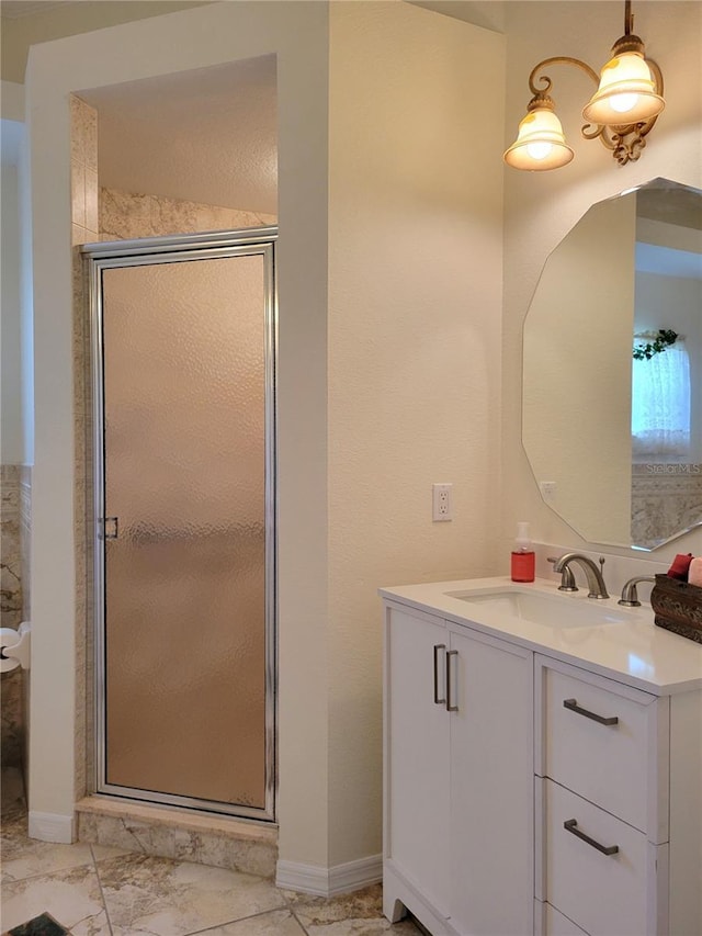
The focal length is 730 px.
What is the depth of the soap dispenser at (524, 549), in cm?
211.7
